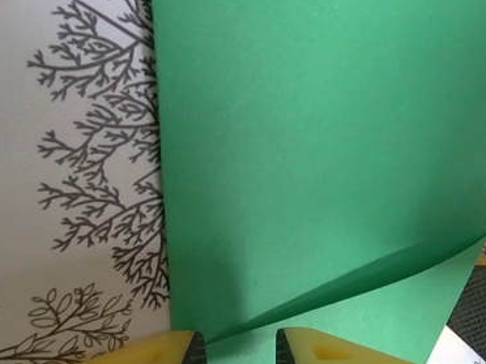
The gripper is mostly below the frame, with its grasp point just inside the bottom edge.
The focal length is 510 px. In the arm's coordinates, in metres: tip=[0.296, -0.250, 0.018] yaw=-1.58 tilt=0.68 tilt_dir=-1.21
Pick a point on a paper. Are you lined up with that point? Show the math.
Paper: at (327, 72)
Spot straight below the gripper: (226, 341)
Gap right in the image ≈ 0.024 m
Gap up in the image ≈ 0.050 m
Image right, in the arm's axes = (cos(yaw), sin(yaw)) = (cos(-1.58), sin(-1.58)) = (-0.009, -1.000)
Image up, in the arm's axes = (-sin(yaw), cos(yaw)) = (1.000, -0.009)
Move = gap right × image right + gap up × image up = 0.024 × (-0.009, -1.000) + 0.050 × (1.000, -0.009) = (0.050, -0.024) m
Goal = tip + move = (0.296, -0.250) + (0.050, -0.024) = (0.346, -0.274) m
Length of the move = √(0.050² + (-0.024)²) = 0.055 m
Lined up (within 0.02 m)? 0.055 ≥ 0.02, so no
